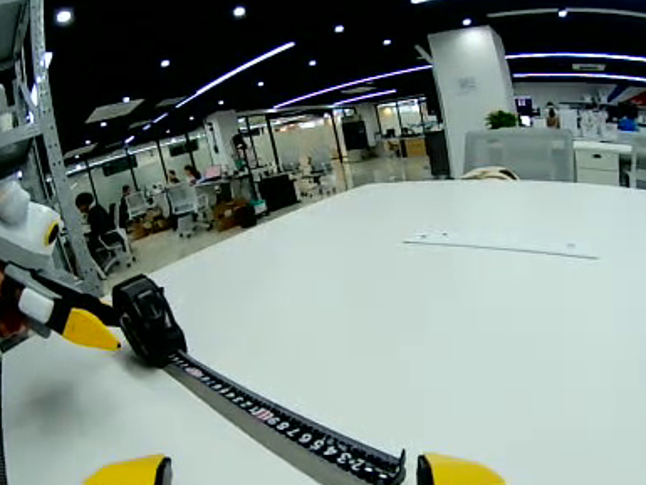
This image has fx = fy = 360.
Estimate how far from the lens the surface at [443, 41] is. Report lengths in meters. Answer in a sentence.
The camera is separated from the surface at [443, 41] by 4.678 meters.
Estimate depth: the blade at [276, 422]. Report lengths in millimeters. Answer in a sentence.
Measured from the camera, the blade at [276, 422] is 202 millimeters away.
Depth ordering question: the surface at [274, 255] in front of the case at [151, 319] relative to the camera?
no
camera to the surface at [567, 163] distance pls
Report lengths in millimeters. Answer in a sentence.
From the lens, the surface at [567, 163] is about 937 millimeters away.
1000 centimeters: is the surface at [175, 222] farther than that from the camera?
no
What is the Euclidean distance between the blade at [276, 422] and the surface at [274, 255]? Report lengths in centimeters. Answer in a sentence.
A straight line from the blade at [276, 422] to the surface at [274, 255] would be 40.6 centimeters long.
